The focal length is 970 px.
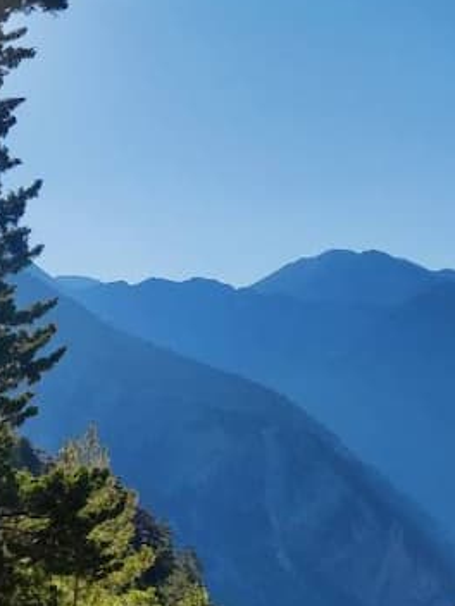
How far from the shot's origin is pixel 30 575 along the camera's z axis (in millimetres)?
23751

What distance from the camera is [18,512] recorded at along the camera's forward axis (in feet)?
80.1

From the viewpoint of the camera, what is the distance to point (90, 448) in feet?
142

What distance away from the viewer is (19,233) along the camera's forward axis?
94.6 feet

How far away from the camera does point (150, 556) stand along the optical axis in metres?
30.3

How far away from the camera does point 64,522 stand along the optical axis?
955 inches

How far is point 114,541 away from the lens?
28887mm

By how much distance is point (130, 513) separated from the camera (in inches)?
1214

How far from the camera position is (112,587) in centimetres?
3773

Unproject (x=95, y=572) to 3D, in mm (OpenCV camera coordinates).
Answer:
(-3719, 7739, 27797)
